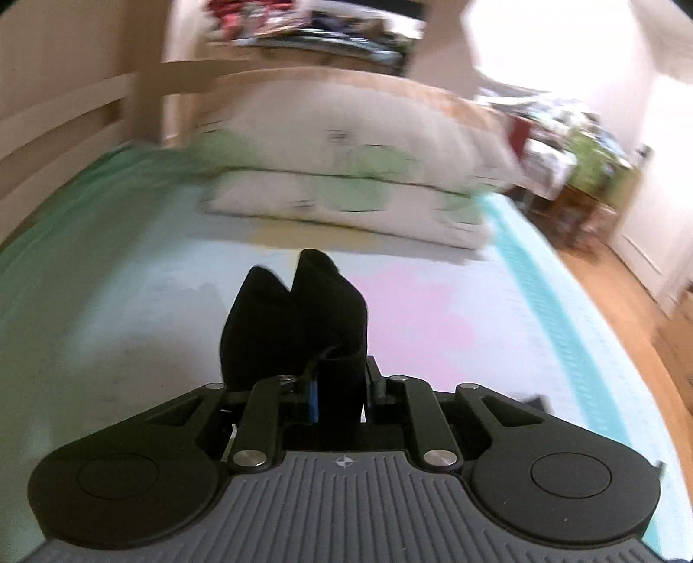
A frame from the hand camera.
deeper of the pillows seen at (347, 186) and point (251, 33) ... Point (251, 33).
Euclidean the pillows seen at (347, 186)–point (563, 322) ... 555 millimetres.
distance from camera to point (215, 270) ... 509 millimetres.
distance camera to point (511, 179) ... 603 millimetres.
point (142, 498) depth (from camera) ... 43 millimetres.
